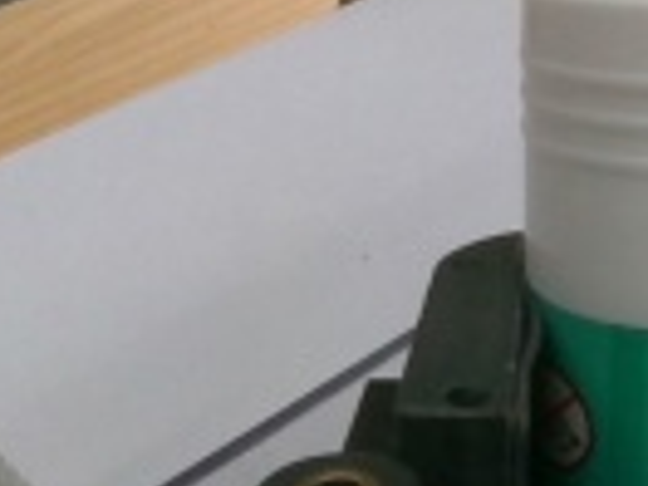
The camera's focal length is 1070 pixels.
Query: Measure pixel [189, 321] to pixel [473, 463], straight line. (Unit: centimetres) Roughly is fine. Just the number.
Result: 18
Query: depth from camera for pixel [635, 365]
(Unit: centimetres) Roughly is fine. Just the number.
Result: 8
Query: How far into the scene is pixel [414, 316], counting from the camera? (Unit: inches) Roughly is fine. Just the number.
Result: 10
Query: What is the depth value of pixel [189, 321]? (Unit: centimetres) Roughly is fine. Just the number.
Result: 25
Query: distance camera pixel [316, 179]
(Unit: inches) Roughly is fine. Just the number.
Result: 11
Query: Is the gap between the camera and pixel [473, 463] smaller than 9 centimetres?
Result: Yep.
